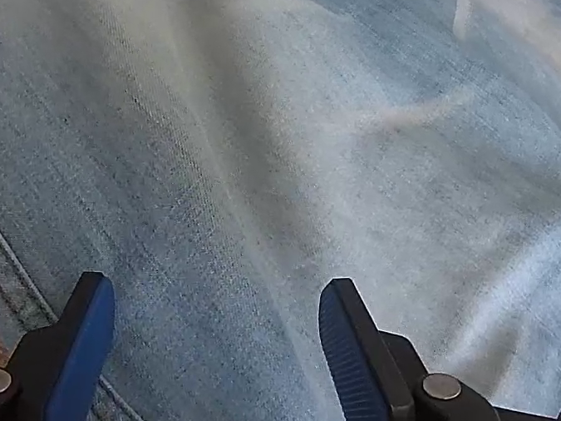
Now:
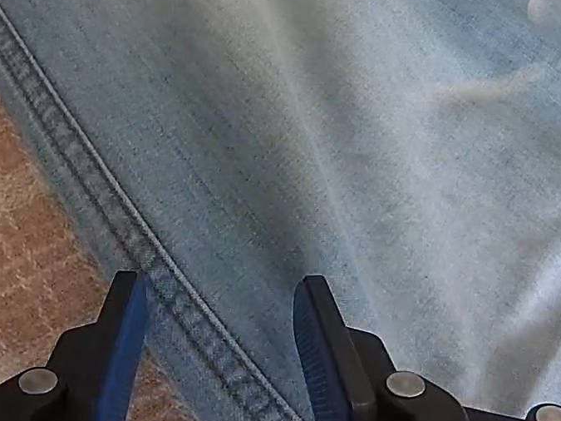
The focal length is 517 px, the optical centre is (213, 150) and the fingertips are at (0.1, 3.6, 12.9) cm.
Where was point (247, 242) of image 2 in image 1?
[157, 299]
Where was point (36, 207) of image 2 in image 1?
out of view
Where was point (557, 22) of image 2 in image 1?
[482, 36]
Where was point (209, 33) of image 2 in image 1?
[110, 69]
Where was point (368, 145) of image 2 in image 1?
[285, 185]
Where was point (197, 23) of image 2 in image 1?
[97, 58]
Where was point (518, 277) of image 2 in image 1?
[452, 313]
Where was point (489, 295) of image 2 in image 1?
[423, 334]
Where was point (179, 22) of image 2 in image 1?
[78, 57]
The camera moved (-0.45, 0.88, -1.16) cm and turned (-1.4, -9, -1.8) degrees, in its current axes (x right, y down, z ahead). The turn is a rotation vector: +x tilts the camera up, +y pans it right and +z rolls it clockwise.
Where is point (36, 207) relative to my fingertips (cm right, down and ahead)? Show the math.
Match in image 1: out of view, so can't triangulate
Depth by eye ≈ 13.4 cm
Right of the camera ≈ -4.8 cm
Down from the camera ≈ 1.6 cm
From the fingertips = (right, down, depth) - fingertips = (-4.8, 1.6, 13.4) - (0.1, 3.6, 12.9) = (-4.9, -2.0, 0.5) cm
Is that point where the fingertips would close? no
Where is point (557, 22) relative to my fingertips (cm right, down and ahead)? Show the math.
Match in image 1: (482, 36)
Lens distortion: too large to triangulate
Depth by eye ≈ 21.8 cm
Right of the camera ≈ 17.8 cm
Down from the camera ≈ -6.6 cm
From the fingertips = (right, down, depth) - fingertips = (17.8, -6.6, 21.8) - (0.1, 3.6, 12.9) = (17.7, -10.2, 8.9) cm
Is that point where the fingertips would close? no
